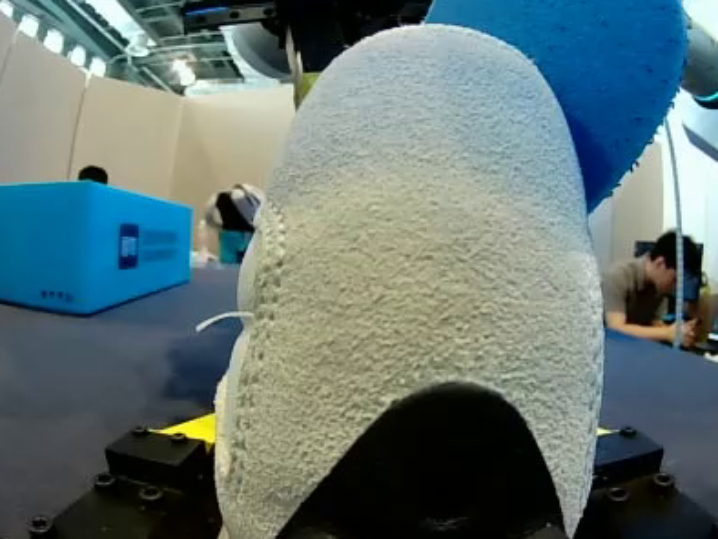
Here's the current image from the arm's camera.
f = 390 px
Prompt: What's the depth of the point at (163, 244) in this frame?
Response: 547 mm or so.

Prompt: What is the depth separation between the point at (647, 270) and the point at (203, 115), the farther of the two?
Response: It's 1023 mm farther away.

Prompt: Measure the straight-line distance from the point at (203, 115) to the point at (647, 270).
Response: It comes to 2837 mm.

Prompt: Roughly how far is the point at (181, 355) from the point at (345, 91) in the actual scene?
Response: 267 mm or so.

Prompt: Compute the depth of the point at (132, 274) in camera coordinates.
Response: About 444 mm from the camera.

